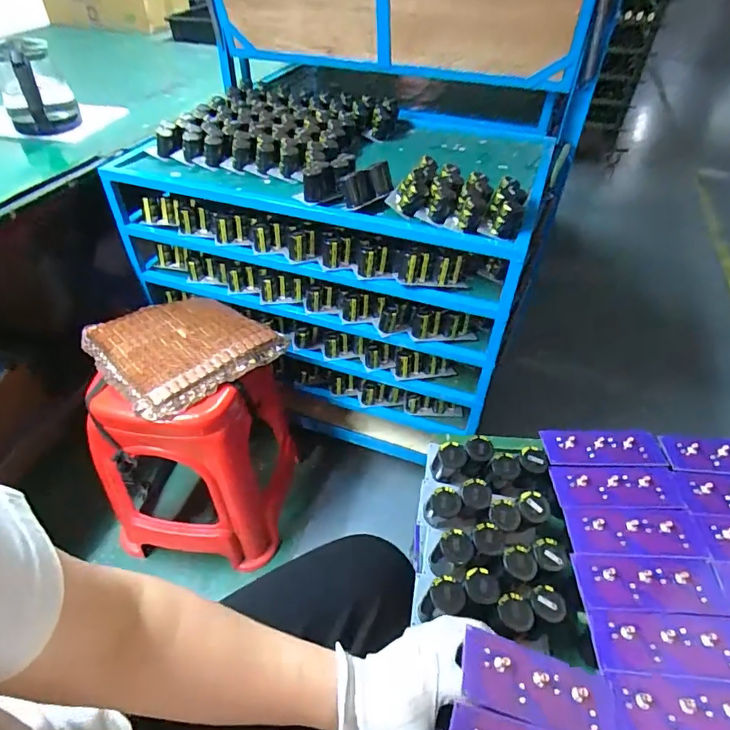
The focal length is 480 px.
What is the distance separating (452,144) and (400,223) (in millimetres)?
430

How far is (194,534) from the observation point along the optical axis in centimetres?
102.6

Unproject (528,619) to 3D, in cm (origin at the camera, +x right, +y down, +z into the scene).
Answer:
(15.0, 23.4, 44.2)

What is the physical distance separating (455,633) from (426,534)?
0.478ft

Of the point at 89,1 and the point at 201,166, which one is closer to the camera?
the point at 201,166

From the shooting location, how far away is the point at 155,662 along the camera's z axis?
0.32 meters

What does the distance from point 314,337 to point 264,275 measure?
0.584 ft

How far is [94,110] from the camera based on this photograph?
126.3cm

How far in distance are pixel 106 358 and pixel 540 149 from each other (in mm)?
1068

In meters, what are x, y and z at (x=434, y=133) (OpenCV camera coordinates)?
(0.170, -0.568, 1.198)

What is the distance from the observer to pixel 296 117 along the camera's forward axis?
112.4 centimetres

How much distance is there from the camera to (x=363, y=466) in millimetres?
1287

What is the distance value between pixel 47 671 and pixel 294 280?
829mm

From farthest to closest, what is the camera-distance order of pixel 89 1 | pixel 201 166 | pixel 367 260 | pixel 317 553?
pixel 89 1
pixel 201 166
pixel 367 260
pixel 317 553

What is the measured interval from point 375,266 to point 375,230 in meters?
0.07

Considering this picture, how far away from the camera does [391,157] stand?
1.13m

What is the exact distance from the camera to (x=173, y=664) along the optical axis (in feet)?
1.07

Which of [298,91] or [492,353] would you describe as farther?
[298,91]

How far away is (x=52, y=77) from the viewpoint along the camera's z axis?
1125mm

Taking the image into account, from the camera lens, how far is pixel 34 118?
42.54 inches

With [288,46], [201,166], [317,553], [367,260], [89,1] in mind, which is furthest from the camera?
[89,1]

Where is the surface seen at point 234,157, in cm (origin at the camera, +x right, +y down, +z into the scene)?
(-27.0, -43.0, 100.6)
